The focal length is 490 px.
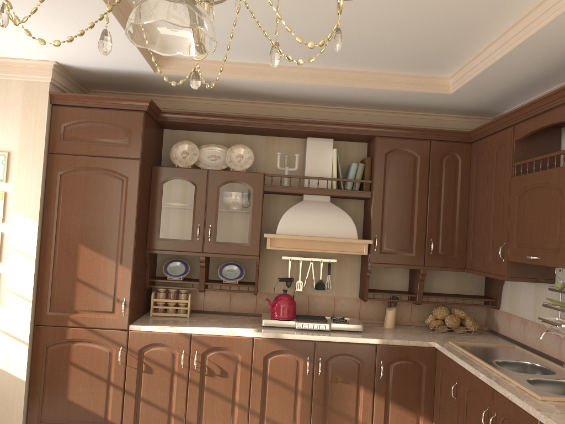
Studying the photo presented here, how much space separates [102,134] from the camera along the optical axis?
10.5 ft

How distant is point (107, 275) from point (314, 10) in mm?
2054

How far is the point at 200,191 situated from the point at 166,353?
1.12 meters

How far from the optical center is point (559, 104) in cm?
251

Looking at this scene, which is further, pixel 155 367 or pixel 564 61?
pixel 155 367

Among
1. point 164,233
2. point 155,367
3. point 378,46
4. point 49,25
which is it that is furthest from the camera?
point 164,233

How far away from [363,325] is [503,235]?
123cm

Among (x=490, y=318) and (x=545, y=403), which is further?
(x=490, y=318)

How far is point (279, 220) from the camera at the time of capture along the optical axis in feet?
12.5

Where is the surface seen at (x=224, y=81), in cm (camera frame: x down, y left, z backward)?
(-89, 40, -335)

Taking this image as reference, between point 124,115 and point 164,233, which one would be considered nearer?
point 124,115

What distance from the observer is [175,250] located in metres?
3.49

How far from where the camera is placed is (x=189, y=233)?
3504 millimetres

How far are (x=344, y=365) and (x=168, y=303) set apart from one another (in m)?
1.33

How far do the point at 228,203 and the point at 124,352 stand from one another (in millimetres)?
1210

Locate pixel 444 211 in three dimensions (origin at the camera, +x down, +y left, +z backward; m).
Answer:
(-0.01, -1.18, -3.57)

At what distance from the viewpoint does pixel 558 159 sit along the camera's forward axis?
2.99 metres

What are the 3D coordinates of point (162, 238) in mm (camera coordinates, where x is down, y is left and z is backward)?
(187, 858, -3497)

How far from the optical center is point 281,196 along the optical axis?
151 inches

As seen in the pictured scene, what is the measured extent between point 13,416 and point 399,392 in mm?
2473

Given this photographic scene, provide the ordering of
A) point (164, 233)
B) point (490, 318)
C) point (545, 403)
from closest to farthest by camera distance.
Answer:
point (545, 403)
point (164, 233)
point (490, 318)

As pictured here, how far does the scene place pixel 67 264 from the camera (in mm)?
3171

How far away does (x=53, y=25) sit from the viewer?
2.55 m
